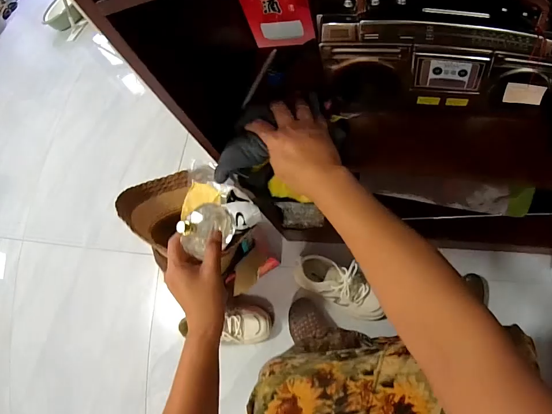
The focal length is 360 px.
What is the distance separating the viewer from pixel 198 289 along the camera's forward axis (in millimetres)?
414

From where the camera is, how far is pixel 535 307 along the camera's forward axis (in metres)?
0.739

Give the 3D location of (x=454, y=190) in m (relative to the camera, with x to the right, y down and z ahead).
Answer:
(0.340, -0.038, 0.621)

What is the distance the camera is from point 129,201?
767mm

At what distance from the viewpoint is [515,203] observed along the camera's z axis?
1.990ft

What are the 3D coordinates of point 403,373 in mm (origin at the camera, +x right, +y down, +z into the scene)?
(142, 188, 352)

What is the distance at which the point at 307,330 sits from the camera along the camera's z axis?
2.725 ft

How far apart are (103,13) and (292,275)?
2.606ft

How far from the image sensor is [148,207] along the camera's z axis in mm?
774

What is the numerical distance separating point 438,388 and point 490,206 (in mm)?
523

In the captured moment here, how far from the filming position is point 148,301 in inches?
41.41

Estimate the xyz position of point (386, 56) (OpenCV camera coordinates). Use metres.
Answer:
(0.128, -0.185, 0.388)

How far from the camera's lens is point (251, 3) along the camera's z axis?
0.495m

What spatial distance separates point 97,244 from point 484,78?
4.080 feet

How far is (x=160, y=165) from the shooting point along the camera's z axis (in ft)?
3.933
